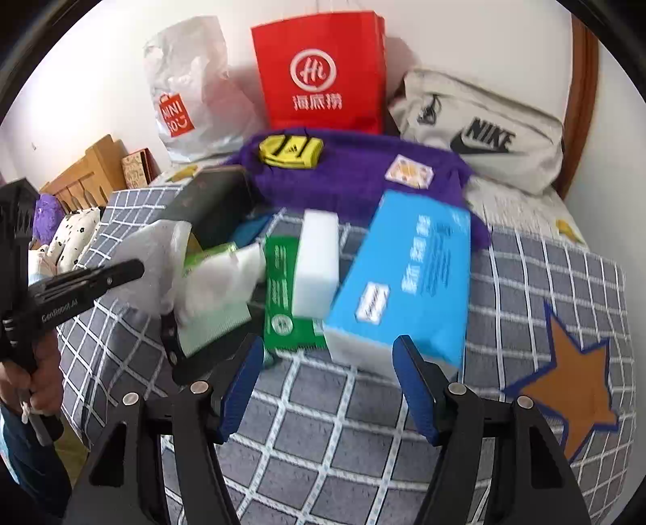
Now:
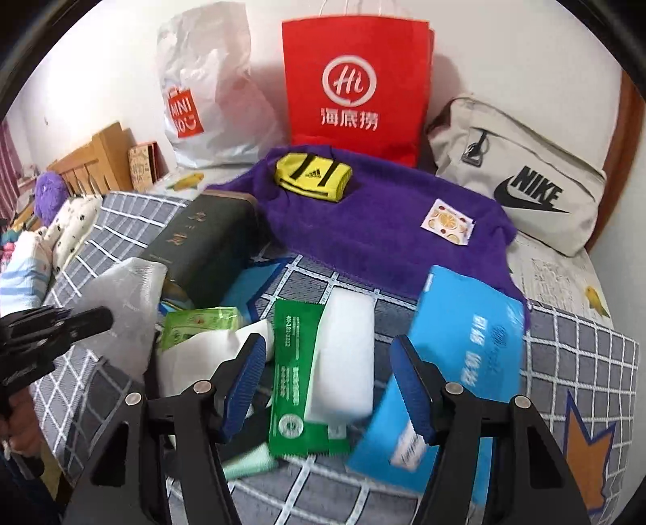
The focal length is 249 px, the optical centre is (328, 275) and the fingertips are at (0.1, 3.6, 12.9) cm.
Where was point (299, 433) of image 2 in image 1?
[289, 330]
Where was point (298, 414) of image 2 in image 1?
[287, 314]
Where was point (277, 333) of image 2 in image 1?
[269, 259]
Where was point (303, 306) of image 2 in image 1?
[288, 240]
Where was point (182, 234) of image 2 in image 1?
[190, 199]
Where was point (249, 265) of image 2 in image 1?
[243, 220]
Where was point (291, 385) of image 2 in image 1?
[281, 294]
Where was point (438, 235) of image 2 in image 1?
[401, 183]
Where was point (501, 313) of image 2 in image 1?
[445, 214]
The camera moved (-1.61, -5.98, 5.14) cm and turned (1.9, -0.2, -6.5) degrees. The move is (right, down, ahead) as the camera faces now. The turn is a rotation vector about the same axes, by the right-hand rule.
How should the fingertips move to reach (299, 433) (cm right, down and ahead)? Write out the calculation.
In image 1: (289, 330)
Lens distortion: too large to triangulate
Depth by eye: about 14.2 cm
Right of the camera: about -1.9 cm
Down from the camera: about 10.6 cm
Offset = (right, down, depth) - fingertips = (-1.9, 10.6, 14.2) - (0.1, 3.6, 12.9) = (-2.0, 7.0, 1.3) cm
Would the fingertips close on that exact spot? no
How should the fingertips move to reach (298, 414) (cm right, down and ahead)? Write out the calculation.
In image 1: (287, 314)
Lens distortion: too large to triangulate
Depth by eye: about 15.1 cm
Right of the camera: about -2.0 cm
Down from the camera: about 9.6 cm
Offset = (right, down, depth) - fingertips = (-2.0, 9.6, 15.1) - (0.1, 3.6, 12.9) = (-2.1, 6.0, 2.2) cm
Would the fingertips close on that exact spot? no
